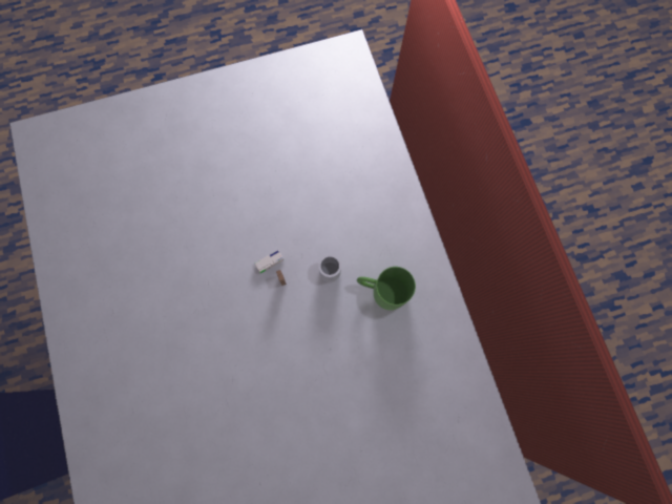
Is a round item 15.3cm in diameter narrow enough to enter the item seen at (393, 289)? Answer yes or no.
no

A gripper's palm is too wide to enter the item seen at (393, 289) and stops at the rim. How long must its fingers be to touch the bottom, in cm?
about 9.7cm

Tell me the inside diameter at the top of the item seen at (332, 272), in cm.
about 3.9cm

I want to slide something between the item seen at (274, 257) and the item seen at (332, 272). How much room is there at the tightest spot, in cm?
about 8.1cm

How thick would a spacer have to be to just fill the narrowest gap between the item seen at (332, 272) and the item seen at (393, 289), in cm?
about 3.8cm

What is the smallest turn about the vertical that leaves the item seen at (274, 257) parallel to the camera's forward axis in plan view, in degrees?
about 57 degrees

